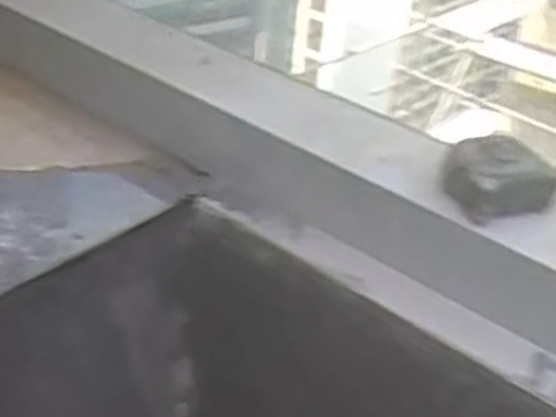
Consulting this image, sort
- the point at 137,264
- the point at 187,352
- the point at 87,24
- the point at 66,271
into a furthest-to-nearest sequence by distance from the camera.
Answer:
the point at 87,24
the point at 187,352
the point at 137,264
the point at 66,271

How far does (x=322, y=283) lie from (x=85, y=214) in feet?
0.79

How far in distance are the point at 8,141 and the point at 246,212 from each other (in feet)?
1.09

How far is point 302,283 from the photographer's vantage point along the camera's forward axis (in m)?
0.69

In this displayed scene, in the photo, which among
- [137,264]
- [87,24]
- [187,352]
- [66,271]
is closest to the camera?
[66,271]

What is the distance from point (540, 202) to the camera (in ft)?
2.13

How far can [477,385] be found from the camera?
605 millimetres

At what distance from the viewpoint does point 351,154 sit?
2.460 ft

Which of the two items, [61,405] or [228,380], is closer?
[61,405]

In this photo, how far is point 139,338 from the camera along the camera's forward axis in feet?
2.55

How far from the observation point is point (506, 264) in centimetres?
64.8

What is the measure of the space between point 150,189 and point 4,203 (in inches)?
5.52

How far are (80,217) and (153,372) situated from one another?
19.4 centimetres

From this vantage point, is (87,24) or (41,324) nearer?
(41,324)

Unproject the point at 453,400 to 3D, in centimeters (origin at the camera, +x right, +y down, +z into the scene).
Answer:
(14.4, 15.8, 63.1)

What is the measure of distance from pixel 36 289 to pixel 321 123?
1.039 feet

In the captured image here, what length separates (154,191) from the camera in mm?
773

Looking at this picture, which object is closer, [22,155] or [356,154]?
[356,154]

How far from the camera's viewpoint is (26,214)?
72.1 cm

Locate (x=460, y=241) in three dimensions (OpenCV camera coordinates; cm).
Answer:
(15.8, 2.9, 66.3)

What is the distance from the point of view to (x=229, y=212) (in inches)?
29.90

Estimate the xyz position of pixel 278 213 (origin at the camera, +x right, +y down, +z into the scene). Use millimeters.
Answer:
(1, 5, 751)

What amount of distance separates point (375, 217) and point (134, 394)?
0.33 metres
